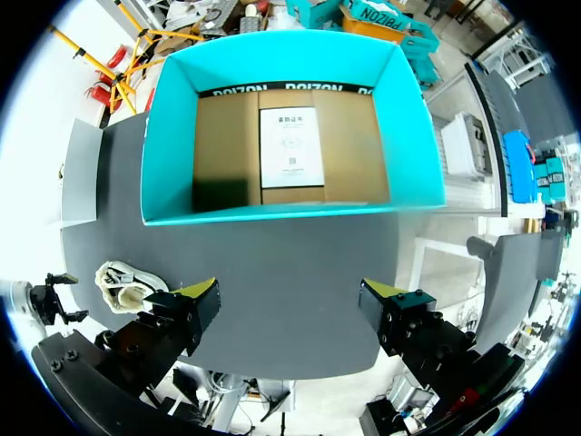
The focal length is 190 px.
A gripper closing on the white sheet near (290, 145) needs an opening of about 11.4cm.
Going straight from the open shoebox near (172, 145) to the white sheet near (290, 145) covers 21.5cm.
